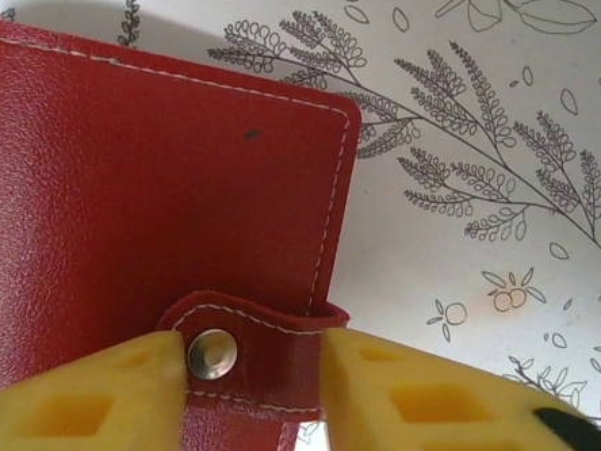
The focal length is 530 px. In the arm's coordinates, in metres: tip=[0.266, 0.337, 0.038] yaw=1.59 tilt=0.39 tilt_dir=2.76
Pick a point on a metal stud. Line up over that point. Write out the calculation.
Metal stud: pixel (209, 352)
Spot straight below the gripper: (253, 354)
Gap right in the image: about -0.008 m
Gap up in the image: about 0.002 m
Image right, in the arm's axes = (cos(yaw), sin(yaw)) = (cos(1.59), sin(1.59)) = (-0.019, 1.000)
Image up, in the arm's axes = (-sin(yaw), cos(yaw)) = (-1.000, -0.019)
Move = gap right * image right + gap up * image up = -0.008 * (-0.019, 1.000) + 0.002 * (-1.000, -0.019) = (-0.002, -0.008) m
Target = tip + move = (0.266, 0.337) + (-0.002, -0.008) = (0.264, 0.329) m
Distance to move = sqrt((-0.002)^2 + (-0.008)^2) = 0.008 m
Lined up to begin with (within 0.02 m)? 0.008 < 0.02, so yes
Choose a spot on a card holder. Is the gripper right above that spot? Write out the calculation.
Card holder: pixel (121, 180)
Spot straight below the gripper: (253, 354)
Gap right in the image: about -0.022 m
Gap up in the image: about 0.031 m
Image right, in the arm's axes = (cos(yaw), sin(yaw)) = (cos(1.59), sin(1.59)) = (-0.019, 1.000)
Image up, in the arm's axes = (-sin(yaw), cos(yaw)) = (-1.000, -0.019)
Move = gap right * image right + gap up * image up = -0.022 * (-0.019, 1.000) + 0.031 * (-1.000, -0.019) = (-0.031, -0.023) m
Target = tip + move = (0.266, 0.337) + (-0.031, -0.023) = (0.235, 0.314) m
Distance to move = sqrt((-0.031)^2 + (-0.023)^2) = 0.039 m
Lined up (within 0.02 m)? 0.039 >= 0.02, so no
